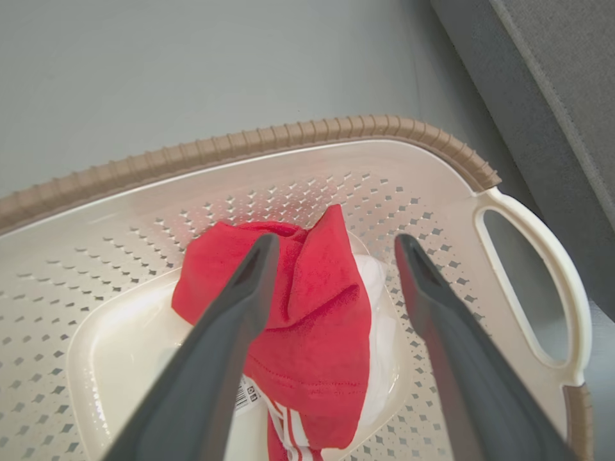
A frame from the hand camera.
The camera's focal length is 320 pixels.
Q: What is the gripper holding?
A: The gripper doesn't appear to be holding anything; its fingers are open.
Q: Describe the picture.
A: An open gripper is above a cream perforated laundry basket with a tan ribbed rim, which holds a crumpled red cloth and some white fabric on a grey floor.
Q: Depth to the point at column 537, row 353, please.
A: Around 16.7 cm
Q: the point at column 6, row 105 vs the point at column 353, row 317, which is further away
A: The point at column 6, row 105
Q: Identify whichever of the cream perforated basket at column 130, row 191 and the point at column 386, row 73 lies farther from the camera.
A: The point at column 386, row 73
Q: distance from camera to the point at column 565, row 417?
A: Around 15.1 cm
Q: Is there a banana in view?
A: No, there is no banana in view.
